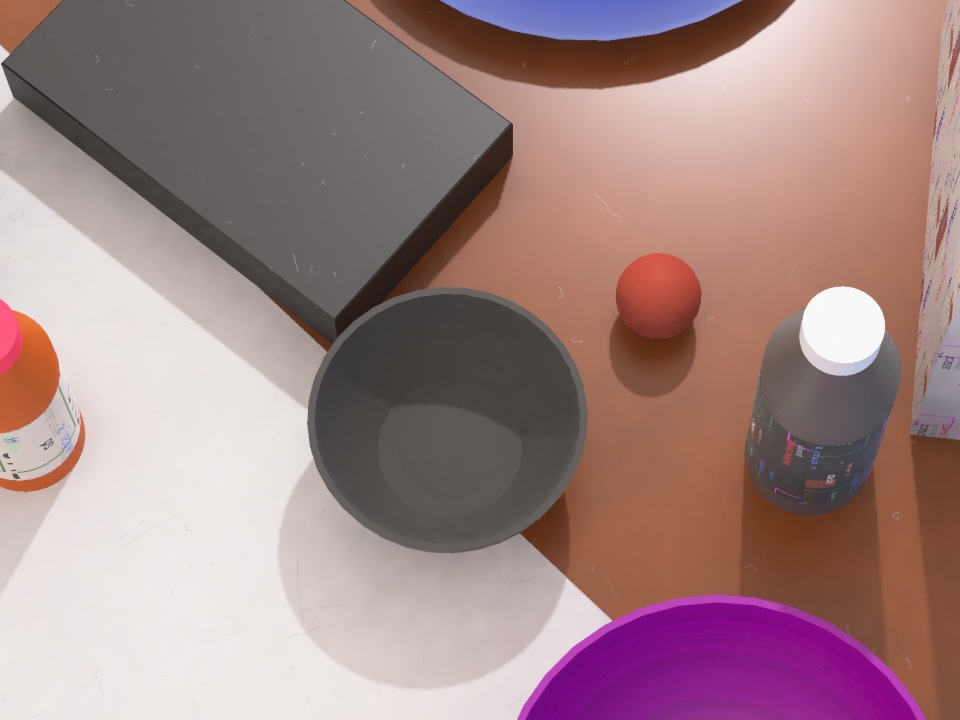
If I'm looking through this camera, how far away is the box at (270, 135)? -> roughly 4.1ft
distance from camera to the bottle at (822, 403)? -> roughly 3.6ft
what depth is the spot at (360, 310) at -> roughly 4.0ft
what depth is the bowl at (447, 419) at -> roughly 4.0ft
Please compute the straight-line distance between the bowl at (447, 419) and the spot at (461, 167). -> roughly 0.3ft
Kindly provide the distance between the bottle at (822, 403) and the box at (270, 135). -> roughly 0.9ft
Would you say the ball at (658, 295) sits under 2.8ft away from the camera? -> no
